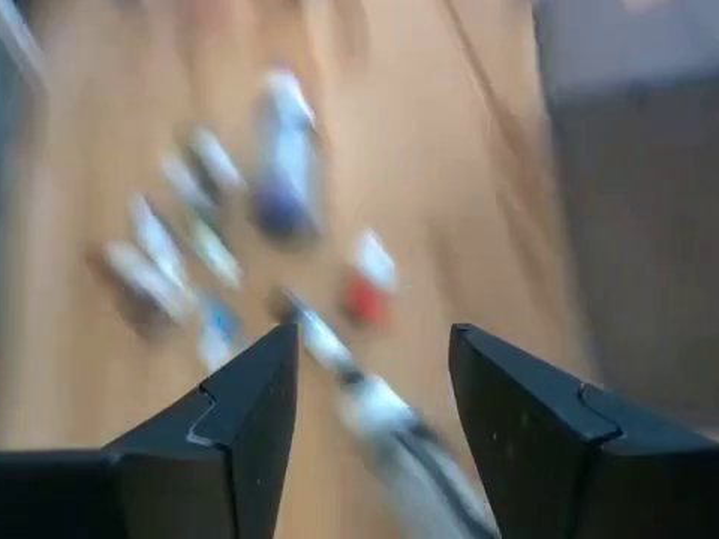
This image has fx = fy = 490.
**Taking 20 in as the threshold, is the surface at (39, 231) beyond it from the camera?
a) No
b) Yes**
a

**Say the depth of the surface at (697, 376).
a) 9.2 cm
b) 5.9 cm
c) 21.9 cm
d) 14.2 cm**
c

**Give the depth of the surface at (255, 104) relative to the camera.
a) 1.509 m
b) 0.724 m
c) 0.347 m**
c

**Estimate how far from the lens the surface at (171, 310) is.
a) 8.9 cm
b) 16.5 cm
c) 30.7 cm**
c

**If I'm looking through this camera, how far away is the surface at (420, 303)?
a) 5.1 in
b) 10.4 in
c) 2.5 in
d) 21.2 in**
b

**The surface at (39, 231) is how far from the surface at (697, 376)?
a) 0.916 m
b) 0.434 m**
b

